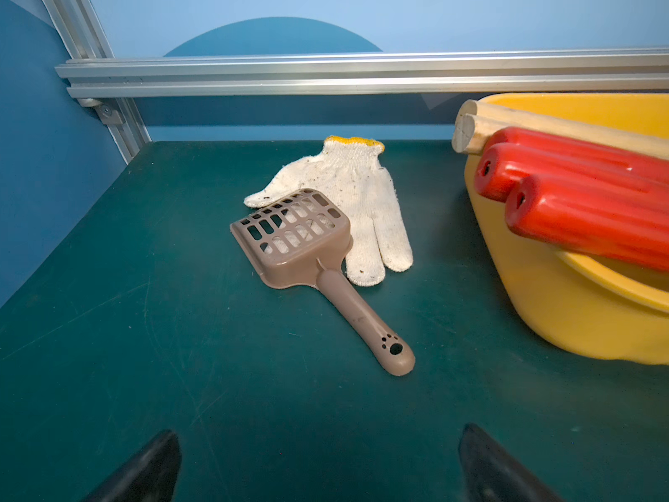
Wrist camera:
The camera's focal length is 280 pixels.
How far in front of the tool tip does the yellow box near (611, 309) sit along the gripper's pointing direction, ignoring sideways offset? approx. 4.9 cm
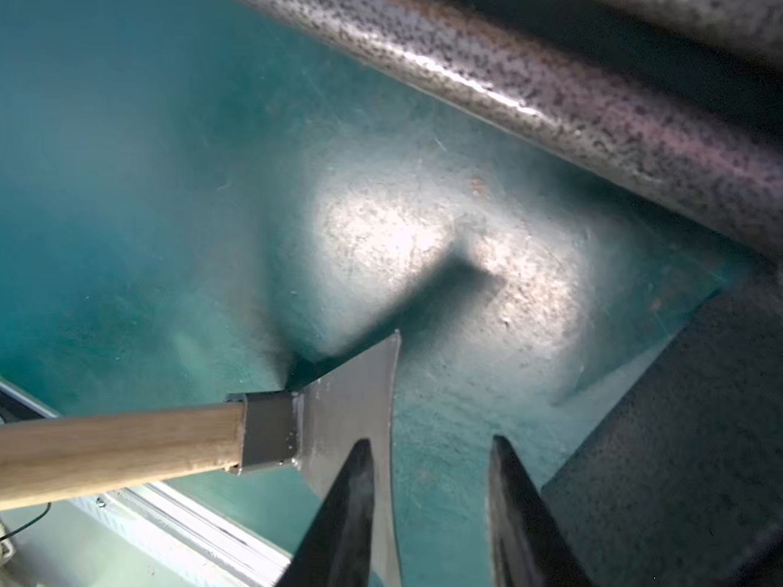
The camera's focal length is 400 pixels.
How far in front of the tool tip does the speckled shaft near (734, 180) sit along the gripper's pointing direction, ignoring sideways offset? approx. 1.9 cm
